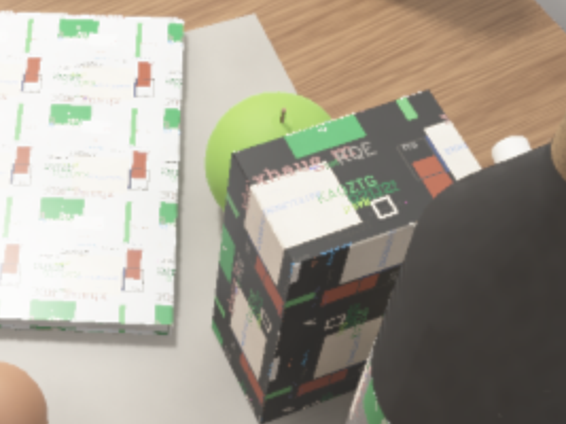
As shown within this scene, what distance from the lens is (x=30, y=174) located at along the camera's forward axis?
0.701m

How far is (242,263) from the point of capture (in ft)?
1.904

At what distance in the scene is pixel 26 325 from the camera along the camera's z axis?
65.9 cm

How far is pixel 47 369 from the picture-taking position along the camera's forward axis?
2.121 ft

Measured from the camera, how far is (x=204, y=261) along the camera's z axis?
695mm

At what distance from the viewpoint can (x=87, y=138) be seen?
0.719 m

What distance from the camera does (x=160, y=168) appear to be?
0.713 m

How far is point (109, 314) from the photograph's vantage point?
656mm
